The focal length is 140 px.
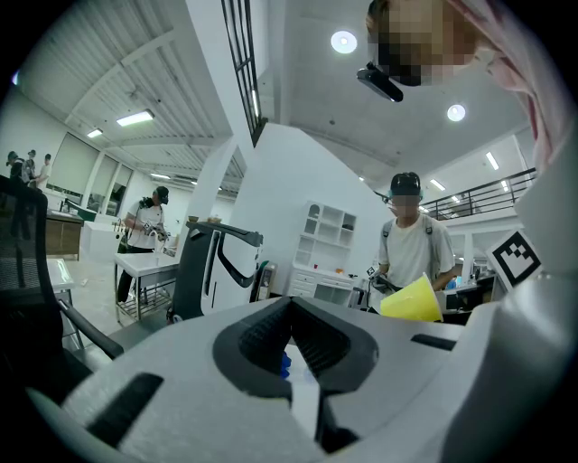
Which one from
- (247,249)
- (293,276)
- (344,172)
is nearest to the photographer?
(247,249)

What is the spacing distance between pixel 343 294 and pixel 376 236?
141.1 cm

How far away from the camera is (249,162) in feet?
8.411

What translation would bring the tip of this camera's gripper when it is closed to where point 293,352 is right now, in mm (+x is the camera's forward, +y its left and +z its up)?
(286, -12, -390)

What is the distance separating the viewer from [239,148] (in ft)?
6.443

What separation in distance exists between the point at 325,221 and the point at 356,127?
4714 mm

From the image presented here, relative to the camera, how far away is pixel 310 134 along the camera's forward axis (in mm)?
5321

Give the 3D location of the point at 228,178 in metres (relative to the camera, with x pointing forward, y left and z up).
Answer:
(3.778, 1.800, 1.559)

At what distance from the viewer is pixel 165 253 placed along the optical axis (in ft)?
5.240

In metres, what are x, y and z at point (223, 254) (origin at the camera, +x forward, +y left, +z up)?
(1.032, 0.526, -0.198)

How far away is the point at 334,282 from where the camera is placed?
6.167 ft

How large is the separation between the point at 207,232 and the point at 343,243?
2.180m

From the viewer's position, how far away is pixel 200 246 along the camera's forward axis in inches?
40.24

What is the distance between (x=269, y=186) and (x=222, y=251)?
5.937 feet

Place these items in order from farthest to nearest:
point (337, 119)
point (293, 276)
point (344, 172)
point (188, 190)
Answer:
point (188, 190) > point (337, 119) > point (344, 172) > point (293, 276)

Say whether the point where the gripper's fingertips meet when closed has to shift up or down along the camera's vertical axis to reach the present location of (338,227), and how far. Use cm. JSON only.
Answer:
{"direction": "up", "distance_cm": 10.2}

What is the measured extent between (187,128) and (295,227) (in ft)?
9.078

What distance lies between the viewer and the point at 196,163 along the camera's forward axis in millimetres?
3140

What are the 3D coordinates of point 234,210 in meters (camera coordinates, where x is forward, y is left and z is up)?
(2.442, 1.018, 0.374)

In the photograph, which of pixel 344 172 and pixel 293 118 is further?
pixel 293 118

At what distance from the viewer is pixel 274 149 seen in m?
2.641

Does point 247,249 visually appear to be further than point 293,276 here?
No

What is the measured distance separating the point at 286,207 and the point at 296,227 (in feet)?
1.351

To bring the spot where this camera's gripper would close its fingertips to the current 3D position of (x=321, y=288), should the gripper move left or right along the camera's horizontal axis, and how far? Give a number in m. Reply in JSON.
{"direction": "right", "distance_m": 0.605}

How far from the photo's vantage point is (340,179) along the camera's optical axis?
103.93 inches

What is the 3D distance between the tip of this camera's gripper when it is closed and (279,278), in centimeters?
237.7

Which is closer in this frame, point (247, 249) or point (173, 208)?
point (247, 249)
